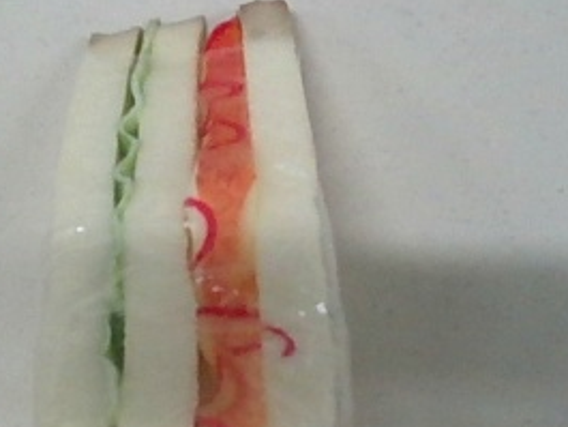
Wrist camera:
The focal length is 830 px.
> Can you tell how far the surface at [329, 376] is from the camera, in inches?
Around 5.3 in.
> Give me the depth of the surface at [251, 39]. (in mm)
Around 184 mm.
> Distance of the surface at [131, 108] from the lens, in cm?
Around 17.3 cm.
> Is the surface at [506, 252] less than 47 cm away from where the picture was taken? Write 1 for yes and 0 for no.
1
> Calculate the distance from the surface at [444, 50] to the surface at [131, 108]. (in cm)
Around 7.4 cm.
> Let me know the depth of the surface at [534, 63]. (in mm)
Around 197 mm.
